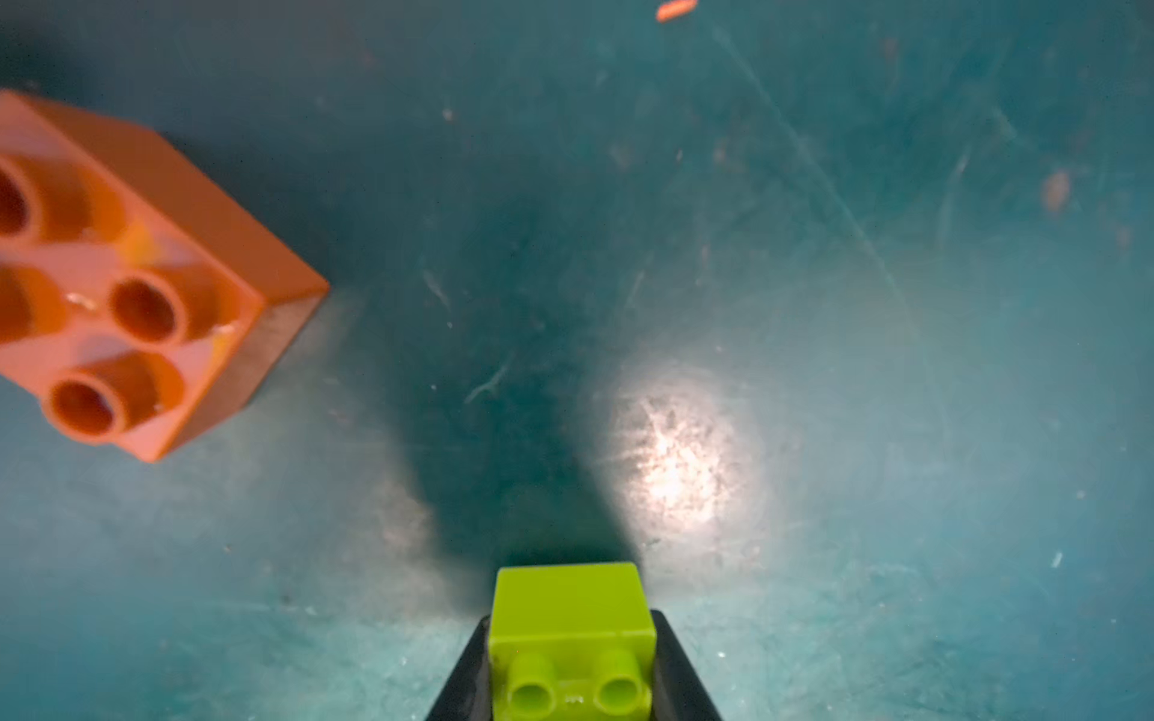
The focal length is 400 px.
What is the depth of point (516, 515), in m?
0.089
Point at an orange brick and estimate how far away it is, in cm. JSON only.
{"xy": [158, 298], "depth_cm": 5.6}
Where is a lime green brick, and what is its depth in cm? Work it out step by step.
Position in the image: (571, 624)
Opposite edges: (488, 641), (655, 641)
Size in the image = 655 − 488 = 167 px
Actual size ≈ 3.1 cm
Depth = focal length × actual size / size in the image = 400 × 3.1 / 167 = 7.4 cm
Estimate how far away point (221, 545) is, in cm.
8.6
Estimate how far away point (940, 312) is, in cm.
7.9
